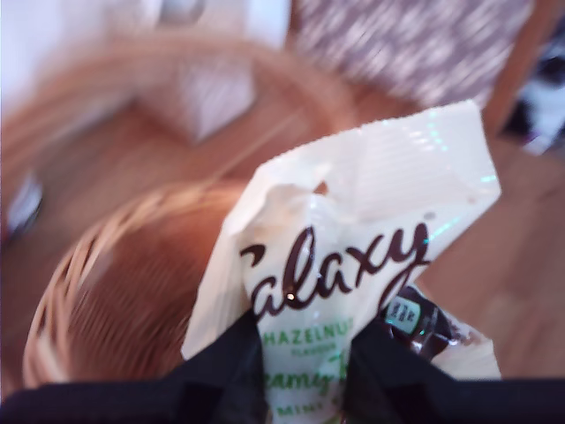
is the camera less than 2 inches away from the spot at <292, 243>
A: Yes
B: No
B
Which is the more faraway one, the spot at <38, 171> or the spot at <247, 388>?
A: the spot at <38, 171>
B: the spot at <247, 388>
A
What depth does the camera see the spot at <222, 373> at?
A: 3 inches
B: 2 inches
A
Need depth of the spot at <123, 238> from the camera.
A: 29 inches
B: 17 inches
C: 9 inches
C
If I'm looking through this camera, how far away is the spot at <33, 215>?
A: 10 inches
B: 14 inches
C: 21 inches
B
